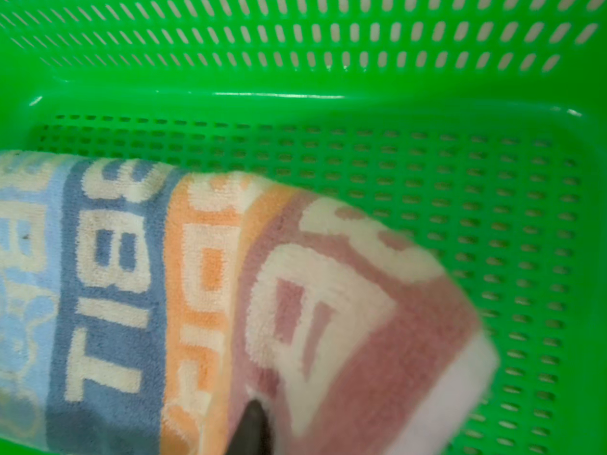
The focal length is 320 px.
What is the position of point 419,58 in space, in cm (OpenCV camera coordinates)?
(4.3, -5.9, 12.5)

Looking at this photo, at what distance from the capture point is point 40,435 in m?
0.15

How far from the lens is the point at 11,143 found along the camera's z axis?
7.26 inches

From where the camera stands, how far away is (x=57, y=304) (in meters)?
0.15

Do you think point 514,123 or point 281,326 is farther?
point 514,123

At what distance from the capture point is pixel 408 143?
0.14m

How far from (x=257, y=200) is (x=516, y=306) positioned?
0.11 m

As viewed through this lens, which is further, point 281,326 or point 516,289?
point 516,289

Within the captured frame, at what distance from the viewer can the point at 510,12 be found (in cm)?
10.3

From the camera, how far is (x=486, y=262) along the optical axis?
135 millimetres

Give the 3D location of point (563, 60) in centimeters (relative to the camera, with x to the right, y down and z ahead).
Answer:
(8.8, -5.3, 11.5)

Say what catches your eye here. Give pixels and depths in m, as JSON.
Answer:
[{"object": "striped RABBIT towel", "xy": [108, 294], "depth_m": 0.149}]

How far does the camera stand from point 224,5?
4.62 inches

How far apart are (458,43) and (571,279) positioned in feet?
0.31

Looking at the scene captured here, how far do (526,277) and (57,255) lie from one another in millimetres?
210

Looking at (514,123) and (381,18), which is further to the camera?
(514,123)

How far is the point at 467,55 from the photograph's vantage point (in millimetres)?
121

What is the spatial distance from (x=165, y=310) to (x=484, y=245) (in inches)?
5.45
